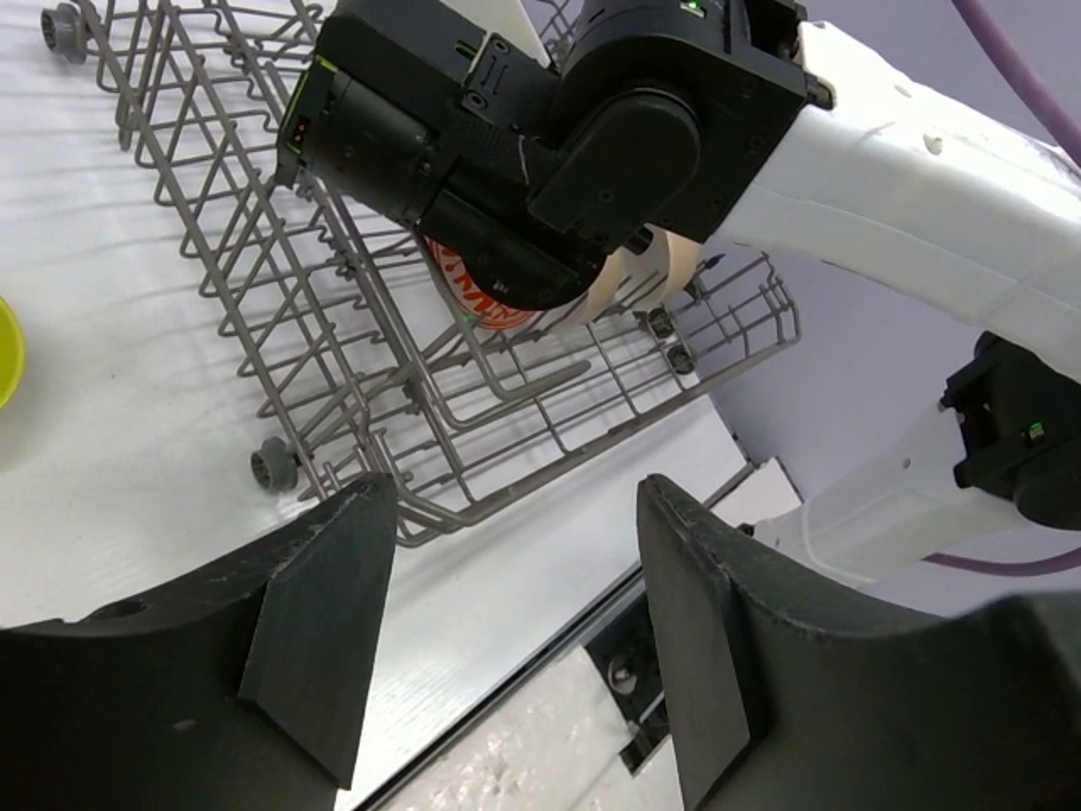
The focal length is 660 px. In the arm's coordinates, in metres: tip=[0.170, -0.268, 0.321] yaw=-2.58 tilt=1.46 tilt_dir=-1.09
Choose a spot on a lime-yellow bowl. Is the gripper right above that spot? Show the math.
Lime-yellow bowl: pixel (12, 347)
Going straight down, the gripper lands at: (204, 682)
Offset right in the image: about -0.140 m
Offset up in the image: about 0.142 m
Image right, in the arm's axes = (cos(yaw), sin(yaw)) = (cos(-2.58), sin(-2.58)) = (-0.846, -0.533)
Image up, in the arm's axes = (-sin(yaw), cos(yaw)) = (0.533, -0.846)
Move = offset right * image right + offset up * image up = -0.140 * (-0.846, -0.533) + 0.142 * (0.533, -0.846) = (0.194, -0.046) m
Goal = tip + move = (0.170, -0.268) + (0.194, -0.046) = (0.364, -0.314) m
Distance to move = sqrt(0.194^2 + (-0.046)^2) = 0.199 m
Lined up (within 0.02 m)? 0.199 >= 0.02, so no
